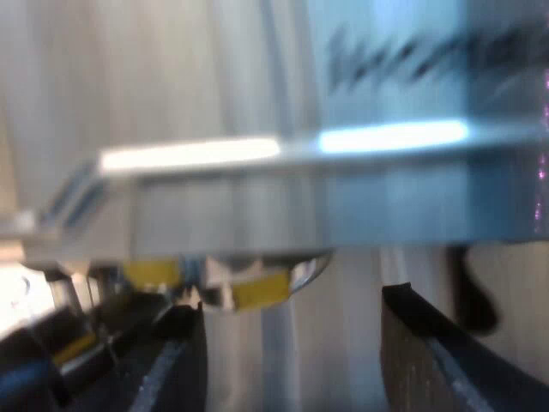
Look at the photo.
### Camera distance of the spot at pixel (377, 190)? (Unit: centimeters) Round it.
The spot at pixel (377, 190) has a depth from the camera of 8 centimeters.

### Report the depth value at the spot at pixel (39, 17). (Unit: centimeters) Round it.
Along the camera's viewing axis, the spot at pixel (39, 17) is 7 centimeters out.

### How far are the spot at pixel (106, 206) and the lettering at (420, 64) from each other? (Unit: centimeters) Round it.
Taking depth into account, the spot at pixel (106, 206) and the lettering at (420, 64) are 5 centimeters apart.

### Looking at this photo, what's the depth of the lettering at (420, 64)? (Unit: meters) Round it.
The distance from the camera to the lettering at (420, 64) is 0.07 meters.

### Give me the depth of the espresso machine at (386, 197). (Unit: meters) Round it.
The distance from the camera to the espresso machine at (386, 197) is 0.08 meters.

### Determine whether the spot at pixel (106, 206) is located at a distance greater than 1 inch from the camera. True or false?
True.

